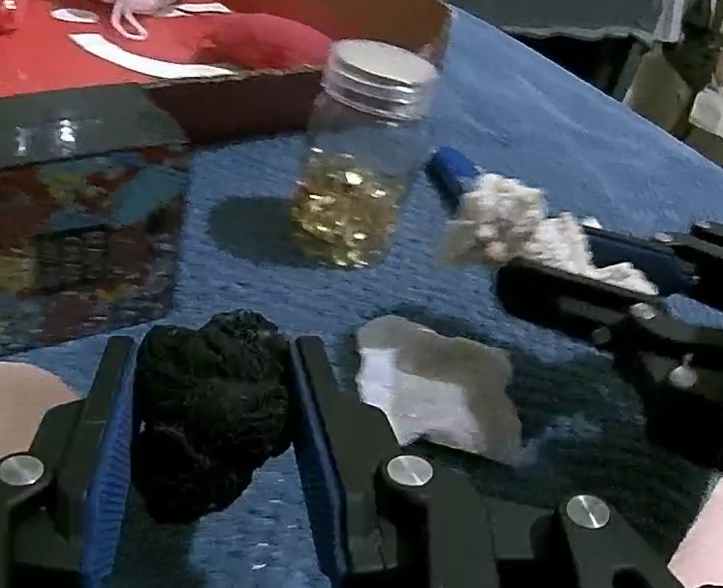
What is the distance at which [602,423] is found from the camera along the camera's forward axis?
207mm

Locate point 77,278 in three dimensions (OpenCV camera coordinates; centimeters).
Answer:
(-7.8, -0.3, 15.3)

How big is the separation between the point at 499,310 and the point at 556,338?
2.7 centimetres

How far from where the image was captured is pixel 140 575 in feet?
0.411

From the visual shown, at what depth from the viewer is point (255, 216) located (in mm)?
236

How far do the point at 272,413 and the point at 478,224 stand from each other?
0.307ft

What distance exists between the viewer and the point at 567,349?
231 mm

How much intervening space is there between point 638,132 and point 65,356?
450 millimetres

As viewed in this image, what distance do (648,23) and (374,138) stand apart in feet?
6.084

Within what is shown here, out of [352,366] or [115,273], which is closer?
[115,273]

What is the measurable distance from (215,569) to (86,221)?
95 mm

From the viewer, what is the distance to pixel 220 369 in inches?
4.20

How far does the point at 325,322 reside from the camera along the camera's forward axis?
206mm

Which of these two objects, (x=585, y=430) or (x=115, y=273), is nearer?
(x=115, y=273)

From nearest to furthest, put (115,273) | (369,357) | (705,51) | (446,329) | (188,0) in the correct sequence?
1. (115,273)
2. (369,357)
3. (446,329)
4. (188,0)
5. (705,51)

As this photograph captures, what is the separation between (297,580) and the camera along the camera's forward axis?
0.453ft

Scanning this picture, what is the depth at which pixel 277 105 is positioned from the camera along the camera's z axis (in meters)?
0.264

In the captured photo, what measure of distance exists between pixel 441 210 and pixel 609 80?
1.749 metres

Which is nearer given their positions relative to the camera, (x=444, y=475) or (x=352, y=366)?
(x=444, y=475)

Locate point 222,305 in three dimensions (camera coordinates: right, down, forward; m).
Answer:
(-0.046, 0.004, 0.197)

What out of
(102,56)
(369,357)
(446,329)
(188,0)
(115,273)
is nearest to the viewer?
(115,273)

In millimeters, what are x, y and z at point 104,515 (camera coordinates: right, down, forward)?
(-34, 32, 74)

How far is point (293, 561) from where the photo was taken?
0.465 ft
